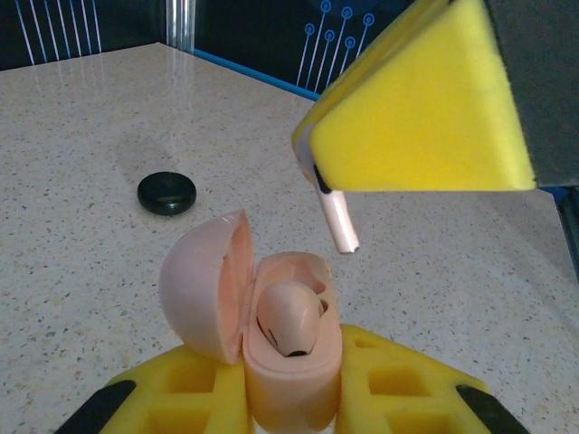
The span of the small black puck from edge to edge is 4.7 centimeters.
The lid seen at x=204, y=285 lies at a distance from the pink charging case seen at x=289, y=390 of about 2.4 centimeters.
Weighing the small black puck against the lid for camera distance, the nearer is the lid.
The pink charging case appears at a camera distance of 6.3 centimeters.
